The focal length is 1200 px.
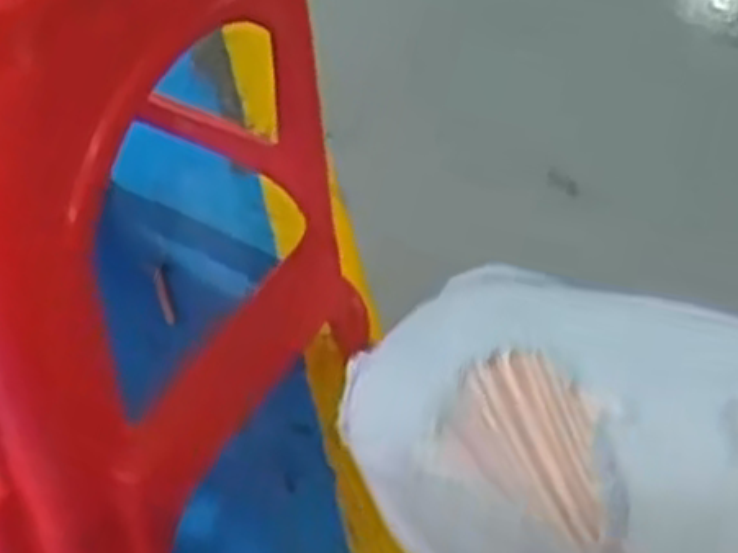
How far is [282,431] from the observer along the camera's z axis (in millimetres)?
948

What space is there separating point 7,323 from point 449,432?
261 mm

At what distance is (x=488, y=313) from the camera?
22.28 inches

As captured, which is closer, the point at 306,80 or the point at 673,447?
the point at 673,447

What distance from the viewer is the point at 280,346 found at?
95.4cm

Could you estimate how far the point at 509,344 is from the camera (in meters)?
0.547

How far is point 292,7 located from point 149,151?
0.431 m

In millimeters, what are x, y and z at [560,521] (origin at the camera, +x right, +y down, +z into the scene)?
(82, 105, 532)

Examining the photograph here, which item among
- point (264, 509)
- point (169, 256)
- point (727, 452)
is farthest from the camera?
point (169, 256)

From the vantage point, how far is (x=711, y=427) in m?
0.523

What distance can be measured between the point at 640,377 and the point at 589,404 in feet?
0.084

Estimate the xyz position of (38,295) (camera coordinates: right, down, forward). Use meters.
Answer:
(-0.184, 0.011, 0.662)

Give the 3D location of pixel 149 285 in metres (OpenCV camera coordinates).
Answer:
(-0.193, 0.008, 1.051)

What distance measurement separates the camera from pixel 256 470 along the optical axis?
931mm

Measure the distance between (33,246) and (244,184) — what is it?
49.7 cm

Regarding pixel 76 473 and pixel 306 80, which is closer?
pixel 76 473

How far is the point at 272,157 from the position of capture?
0.979m

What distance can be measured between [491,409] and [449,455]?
30 millimetres

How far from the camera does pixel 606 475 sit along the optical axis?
1.708ft

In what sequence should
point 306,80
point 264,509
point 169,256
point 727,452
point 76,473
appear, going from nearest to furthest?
point 727,452 → point 76,473 → point 306,80 → point 264,509 → point 169,256

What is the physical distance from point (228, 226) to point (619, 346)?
0.623m

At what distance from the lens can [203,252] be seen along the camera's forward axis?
3.560ft

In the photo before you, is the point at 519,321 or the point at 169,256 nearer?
the point at 519,321
